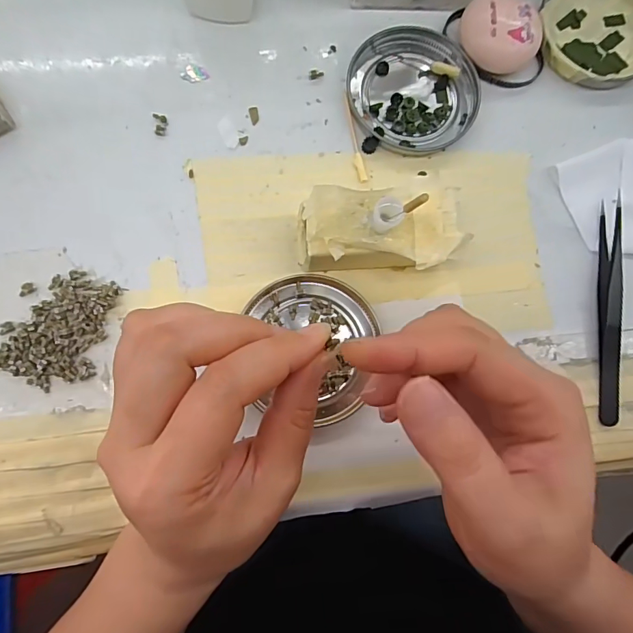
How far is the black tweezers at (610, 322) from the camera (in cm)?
25.3
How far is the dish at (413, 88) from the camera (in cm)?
26.9
